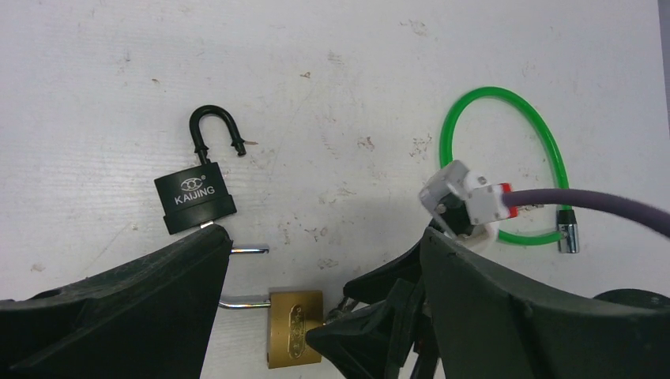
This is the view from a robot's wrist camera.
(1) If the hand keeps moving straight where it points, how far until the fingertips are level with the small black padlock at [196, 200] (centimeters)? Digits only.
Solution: 9.1
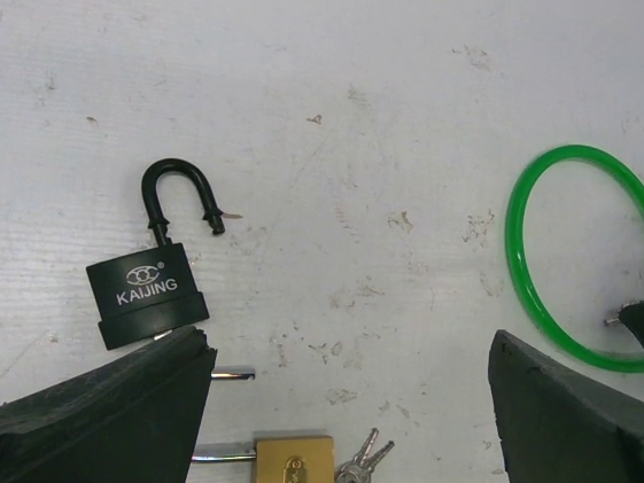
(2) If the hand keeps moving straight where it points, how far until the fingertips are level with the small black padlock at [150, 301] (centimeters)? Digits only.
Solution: 8.2
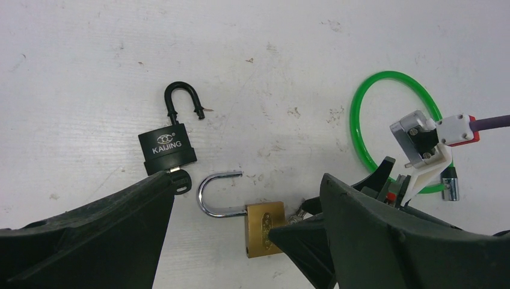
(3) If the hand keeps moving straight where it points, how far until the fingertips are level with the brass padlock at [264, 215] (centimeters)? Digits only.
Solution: 6.1
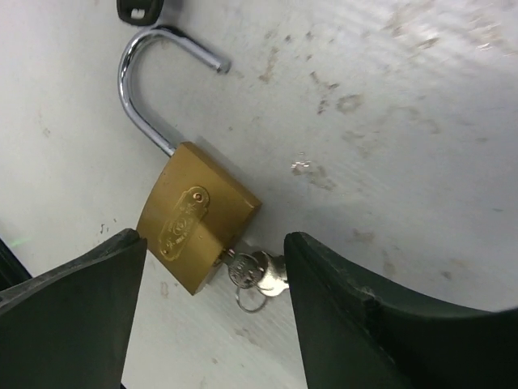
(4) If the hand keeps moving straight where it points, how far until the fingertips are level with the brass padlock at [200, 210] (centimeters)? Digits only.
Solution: 2.2
